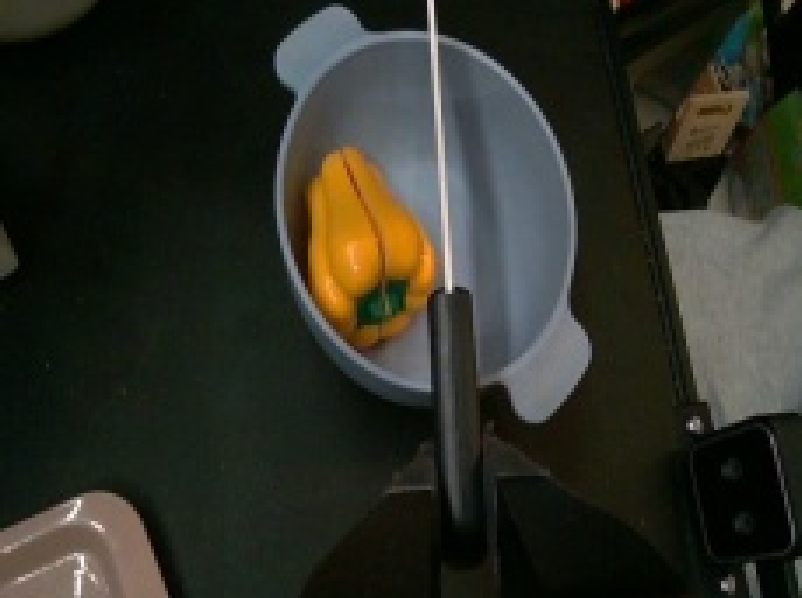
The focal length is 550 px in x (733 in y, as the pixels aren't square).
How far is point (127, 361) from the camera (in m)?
0.219
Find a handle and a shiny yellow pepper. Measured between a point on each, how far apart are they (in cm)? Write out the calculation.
Handle: at (313, 43), depth ≈ 21.2 cm
Shiny yellow pepper: at (372, 264), depth ≈ 20.0 cm
Offset in the image plane ≈ 7.1 cm
Depth offset = 21.2 − 20.0 = 1.2 cm
Distance = √(offset in the image plane² + depth offset²) = √(7.1² + 1.2²) = 7.2 cm
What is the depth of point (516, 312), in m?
0.230
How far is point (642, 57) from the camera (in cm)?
56.0
